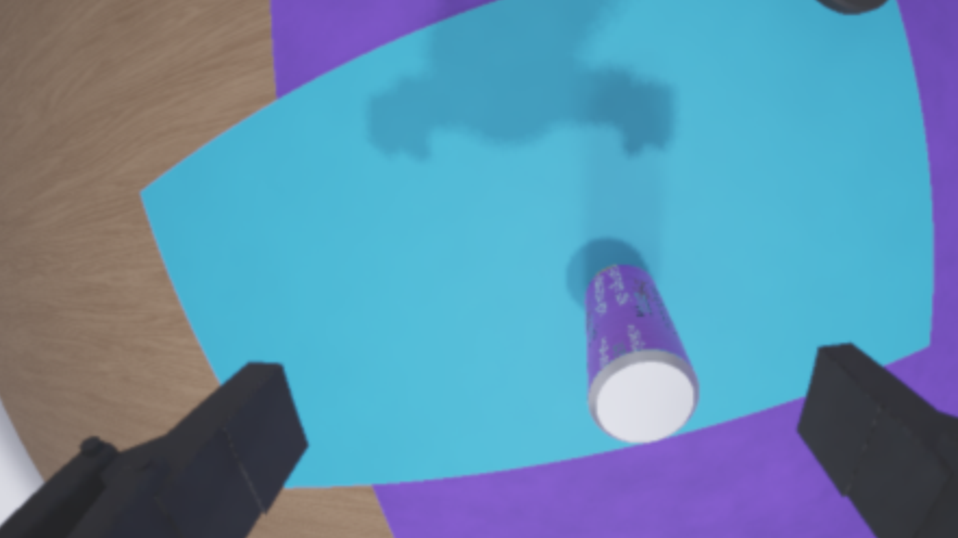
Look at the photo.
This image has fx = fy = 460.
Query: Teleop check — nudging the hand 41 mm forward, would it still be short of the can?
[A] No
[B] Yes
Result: [B]
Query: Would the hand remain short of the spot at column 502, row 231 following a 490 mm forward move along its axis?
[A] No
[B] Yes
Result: [A]
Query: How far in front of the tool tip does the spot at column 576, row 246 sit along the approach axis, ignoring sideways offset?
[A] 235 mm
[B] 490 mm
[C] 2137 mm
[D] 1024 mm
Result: [A]
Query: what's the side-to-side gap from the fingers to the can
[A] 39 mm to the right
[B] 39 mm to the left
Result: [A]
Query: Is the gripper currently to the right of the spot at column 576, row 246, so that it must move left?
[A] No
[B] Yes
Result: [A]
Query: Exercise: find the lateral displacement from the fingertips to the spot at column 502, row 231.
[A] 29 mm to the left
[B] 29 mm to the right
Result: [A]
